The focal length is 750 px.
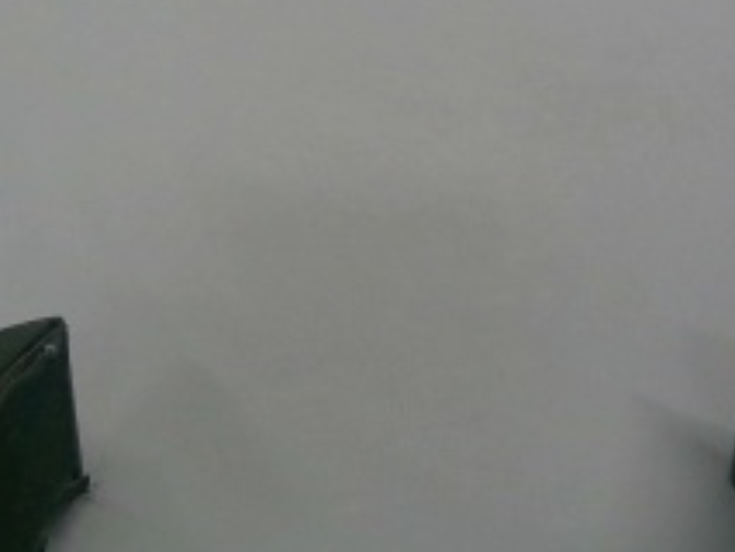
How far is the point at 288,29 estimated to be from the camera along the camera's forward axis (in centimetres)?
16.4

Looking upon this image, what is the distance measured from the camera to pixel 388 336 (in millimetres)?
114

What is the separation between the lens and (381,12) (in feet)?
0.56

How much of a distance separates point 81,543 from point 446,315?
2.41 inches

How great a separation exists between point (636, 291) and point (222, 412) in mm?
67

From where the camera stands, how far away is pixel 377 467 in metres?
0.10

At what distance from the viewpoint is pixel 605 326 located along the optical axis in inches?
4.58

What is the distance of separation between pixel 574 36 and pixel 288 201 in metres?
0.08

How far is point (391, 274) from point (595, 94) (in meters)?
0.06

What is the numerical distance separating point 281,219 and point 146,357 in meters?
0.03

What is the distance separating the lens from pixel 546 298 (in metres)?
0.12

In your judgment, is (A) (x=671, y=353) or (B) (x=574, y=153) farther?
(B) (x=574, y=153)

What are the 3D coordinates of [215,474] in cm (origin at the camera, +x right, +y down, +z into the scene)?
(-2.1, 2.7, 9.9)

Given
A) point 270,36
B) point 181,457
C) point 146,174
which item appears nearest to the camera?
point 181,457

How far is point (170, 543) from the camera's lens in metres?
0.09

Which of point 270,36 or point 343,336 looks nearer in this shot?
point 343,336

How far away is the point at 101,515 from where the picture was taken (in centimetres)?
9.5

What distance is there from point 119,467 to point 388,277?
0.05m

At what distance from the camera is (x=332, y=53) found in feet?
0.52

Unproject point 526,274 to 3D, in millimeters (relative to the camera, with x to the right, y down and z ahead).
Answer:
(26, 0, 123)

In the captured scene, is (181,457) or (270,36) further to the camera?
(270,36)

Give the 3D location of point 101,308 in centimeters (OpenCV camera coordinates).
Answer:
(-4.2, 0.5, 11.6)

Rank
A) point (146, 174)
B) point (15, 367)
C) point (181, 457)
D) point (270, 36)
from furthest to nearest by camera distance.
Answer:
point (270, 36) → point (146, 174) → point (181, 457) → point (15, 367)
